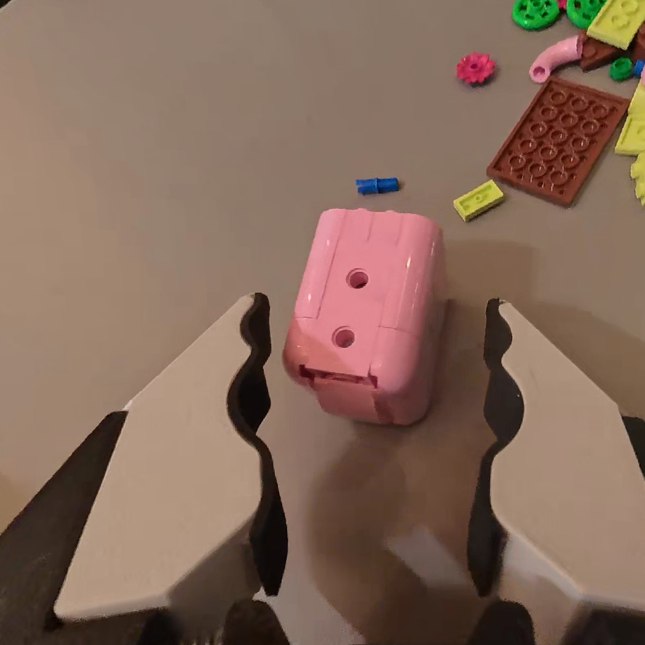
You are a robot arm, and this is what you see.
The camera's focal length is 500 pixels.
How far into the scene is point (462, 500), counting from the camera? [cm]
approx. 14.1 centimetres
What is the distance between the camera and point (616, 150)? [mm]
approx. 167 millimetres
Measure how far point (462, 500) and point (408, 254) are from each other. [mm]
approx. 75 millimetres
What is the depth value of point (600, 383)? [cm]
approx. 14.1 centimetres
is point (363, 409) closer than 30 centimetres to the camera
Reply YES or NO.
YES
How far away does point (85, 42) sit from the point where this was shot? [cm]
approx. 28.4 centimetres
